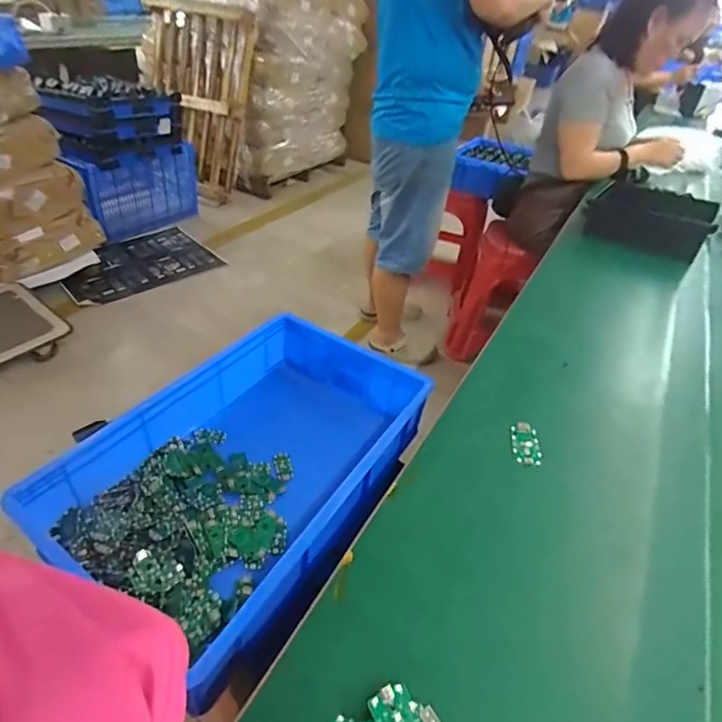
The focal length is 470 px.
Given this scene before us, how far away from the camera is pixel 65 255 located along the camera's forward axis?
77.87 inches

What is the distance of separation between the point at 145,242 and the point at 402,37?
1.703m

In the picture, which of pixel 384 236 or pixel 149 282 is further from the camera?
pixel 149 282

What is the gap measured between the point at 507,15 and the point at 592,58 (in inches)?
16.15

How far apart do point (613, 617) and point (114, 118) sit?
8.340ft

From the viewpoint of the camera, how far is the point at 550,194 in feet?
5.145

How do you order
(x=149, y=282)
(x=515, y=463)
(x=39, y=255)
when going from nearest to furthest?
(x=515, y=463)
(x=39, y=255)
(x=149, y=282)

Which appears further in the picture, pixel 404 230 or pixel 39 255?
pixel 39 255

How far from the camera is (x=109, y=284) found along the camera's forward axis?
2.081 m

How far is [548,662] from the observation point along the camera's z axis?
45.4 cm

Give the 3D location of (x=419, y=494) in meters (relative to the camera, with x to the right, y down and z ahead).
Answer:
(0.062, 0.148, 0.529)

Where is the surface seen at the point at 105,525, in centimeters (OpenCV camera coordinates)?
(-41.2, 26.3, 72.9)

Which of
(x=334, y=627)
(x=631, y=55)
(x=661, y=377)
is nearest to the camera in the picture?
(x=334, y=627)

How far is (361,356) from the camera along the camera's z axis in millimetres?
1005

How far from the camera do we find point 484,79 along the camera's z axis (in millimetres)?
1402

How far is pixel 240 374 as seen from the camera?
3.241 ft

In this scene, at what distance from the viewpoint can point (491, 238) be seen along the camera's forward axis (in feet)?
5.735

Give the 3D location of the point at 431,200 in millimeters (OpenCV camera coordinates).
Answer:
(224, -521, 1514)

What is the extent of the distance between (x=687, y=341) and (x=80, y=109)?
7.921 ft

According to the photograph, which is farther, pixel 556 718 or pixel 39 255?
pixel 39 255

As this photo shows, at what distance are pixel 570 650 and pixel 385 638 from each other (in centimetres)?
17.2

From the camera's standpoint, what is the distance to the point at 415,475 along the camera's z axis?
1.756 ft

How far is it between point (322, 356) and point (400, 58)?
0.855 m
